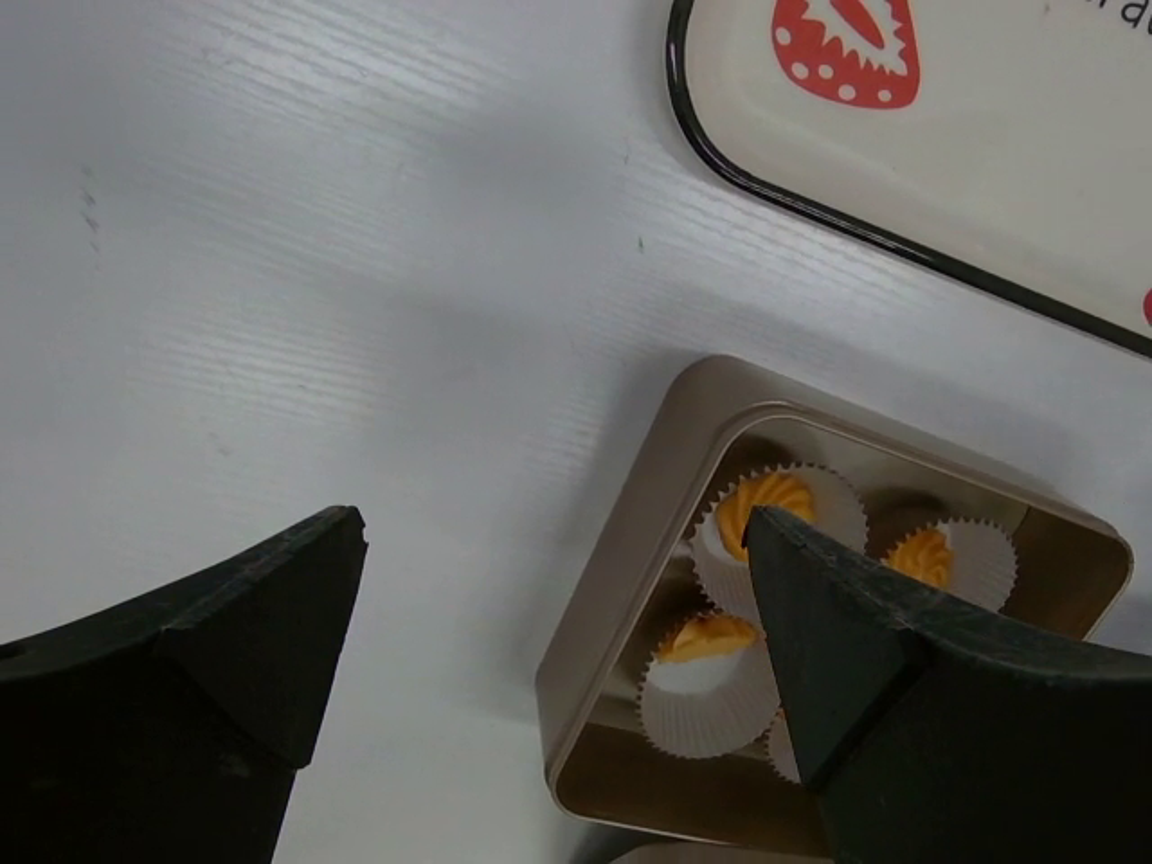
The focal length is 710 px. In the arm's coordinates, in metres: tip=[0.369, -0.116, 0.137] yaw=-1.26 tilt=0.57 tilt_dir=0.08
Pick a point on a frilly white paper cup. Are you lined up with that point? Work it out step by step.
Frilly white paper cup: at (726, 580)
Going straight down, the gripper lands at: (518, 378)
Offset right in the picture: about 0.082 m
Offset up in the picture: about -0.085 m
Picture right, in the arm's axes = (cos(yaw), sin(yaw)) = (cos(-1.26), sin(-1.26)) = (0.306, -0.952)
Picture up, in the arm's axes = (-sin(yaw), cos(yaw)) = (0.952, 0.306)
Move = offset right * picture right + offset up * picture up = 0.082 * (0.306, -0.952) + (-0.085) * (0.952, 0.306) = (-0.056, -0.104) m
Target = tip + move = (0.369, -0.116) + (-0.056, -0.104) = (0.313, -0.220) m
Length of the move = sqrt((-0.056)^2 + (-0.104)^2) = 0.118 m
Lined up (within 0.02 m)? 0.118 >= 0.02, so no
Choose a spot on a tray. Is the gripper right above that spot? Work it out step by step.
Tray: at (981, 148)
Going straight down, the gripper lands at: (518, 378)
Offset right in the picture: about 0.170 m
Offset up in the picture: about 0.080 m
Picture right, in the arm's axes = (cos(yaw), sin(yaw)) = (cos(-1.26), sin(-1.26)) = (0.306, -0.952)
Picture up, in the arm's axes = (-sin(yaw), cos(yaw)) = (0.952, 0.306)
Move = offset right * picture right + offset up * picture up = 0.170 * (0.306, -0.952) + 0.080 * (0.952, 0.306) = (0.128, -0.137) m
Target = tip + move = (0.369, -0.116) + (0.128, -0.137) = (0.497, -0.253) m
Length of the move = sqrt(0.128^2 + (-0.137)^2) = 0.187 m
Lined up (within 0.02 m)? 0.187 >= 0.02, so no
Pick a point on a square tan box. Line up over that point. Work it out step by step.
Square tan box: at (729, 414)
Going straight down, the gripper lands at: (518, 378)
Offset right in the picture: about 0.067 m
Offset up in the picture: about -0.005 m
Picture right, in the arm's axes = (cos(yaw), sin(yaw)) = (cos(-1.26), sin(-1.26)) = (0.306, -0.952)
Picture up, in the arm's axes = (-sin(yaw), cos(yaw)) = (0.952, 0.306)
Move = offset right * picture right + offset up * picture up = 0.067 * (0.306, -0.952) + (-0.005) * (0.952, 0.306) = (0.016, -0.065) m
Target = tip + move = (0.369, -0.116) + (0.016, -0.065) = (0.385, -0.181) m
Length of the move = sqrt(0.016^2 + (-0.065)^2) = 0.067 m
Lined up before the move (within 0.02 m)? 0.067 >= 0.02, so no
